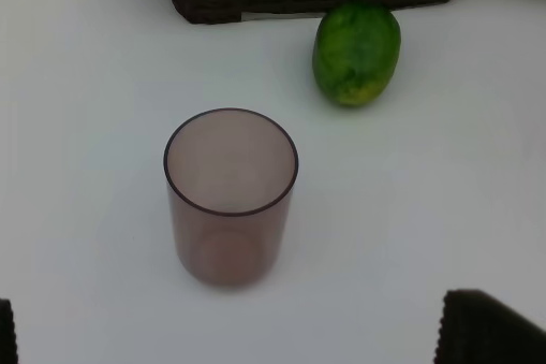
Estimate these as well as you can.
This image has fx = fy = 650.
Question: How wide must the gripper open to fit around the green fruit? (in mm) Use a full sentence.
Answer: The breadth of the green fruit is about 58 millimetres.

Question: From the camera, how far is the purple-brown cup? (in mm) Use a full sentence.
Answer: Measured from the camera, the purple-brown cup is 389 millimetres away.

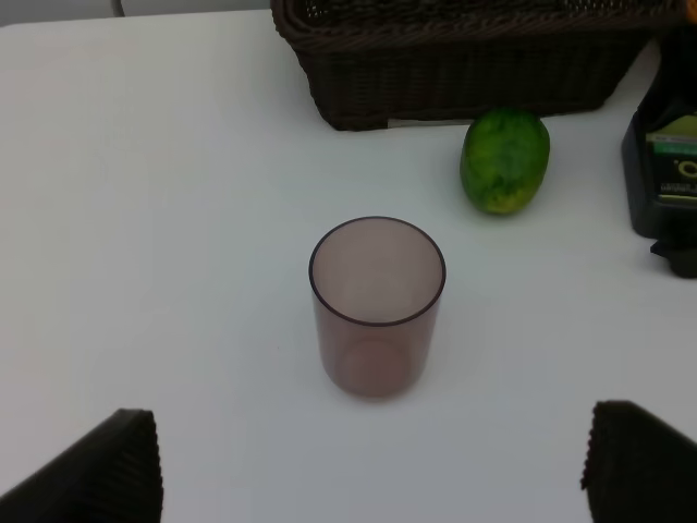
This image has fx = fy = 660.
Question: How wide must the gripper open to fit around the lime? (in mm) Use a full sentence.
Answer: The breadth of the lime is about 59 millimetres.

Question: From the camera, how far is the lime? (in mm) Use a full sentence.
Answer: Measured from the camera, the lime is 448 millimetres away.

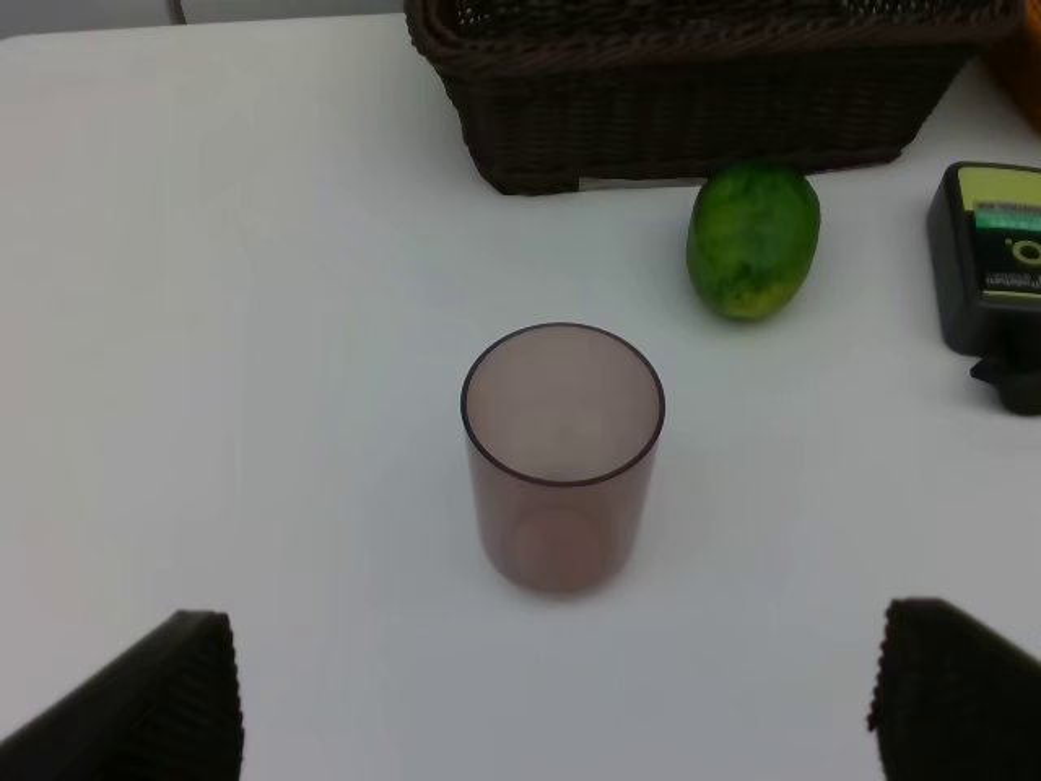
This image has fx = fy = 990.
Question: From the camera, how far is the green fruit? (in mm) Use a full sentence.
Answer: Measured from the camera, the green fruit is 448 millimetres away.

